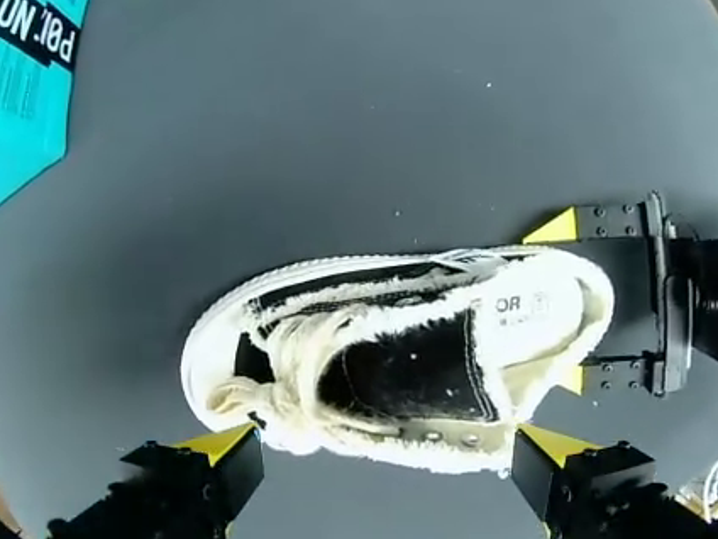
In the comparison between the point at [481, 29] and the point at [620, 456], the closer to the camera is the point at [620, 456].
The estimated depth of the point at [383, 124] from the camera is 22 centimetres.
The point at [363, 524] lies at roughly 23 centimetres from the camera.
